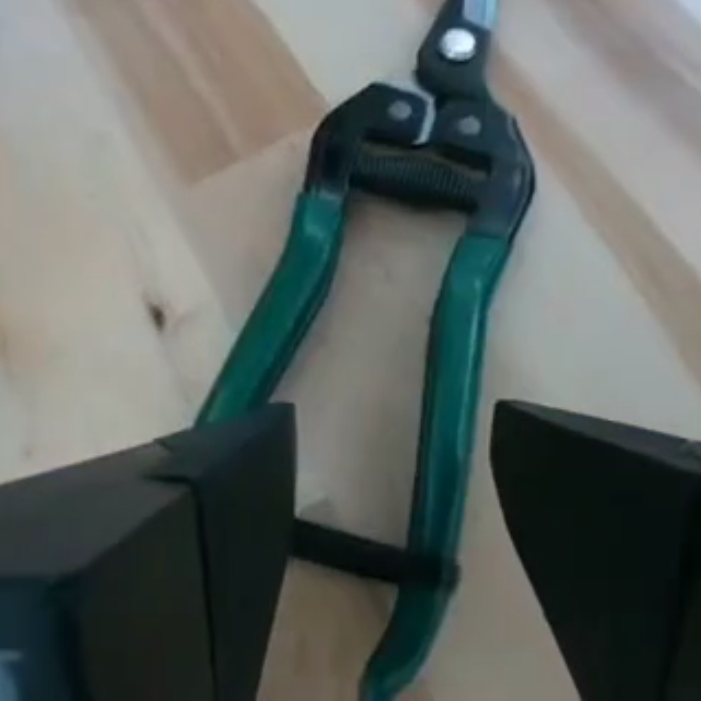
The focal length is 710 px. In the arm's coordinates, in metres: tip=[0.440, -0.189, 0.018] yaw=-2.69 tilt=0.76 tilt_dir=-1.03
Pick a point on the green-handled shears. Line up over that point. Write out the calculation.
Green-handled shears: at (454, 360)
Where the gripper would land: (399, 471)
Gap right in the image ≈ 0.011 m
Gap up in the image ≈ 0.019 m
Image right, in the arm's axes = (cos(yaw), sin(yaw)) = (cos(-2.69), sin(-2.69)) = (-0.900, -0.436)
Image up, in the arm's axes = (-sin(yaw), cos(yaw)) = (0.436, -0.900)
Move = gap right * image right + gap up * image up = 0.011 * (-0.900, -0.436) + 0.019 * (0.436, -0.900) = (-0.002, -0.022) m
New position = tip + move = (0.440, -0.189) + (-0.002, -0.022) = (0.438, -0.211) m
Distance to move = sqrt((-0.002)^2 + (-0.022)^2) = 0.022 m
Lined up already (within 0.02 m)? 0.022 >= 0.02, so no
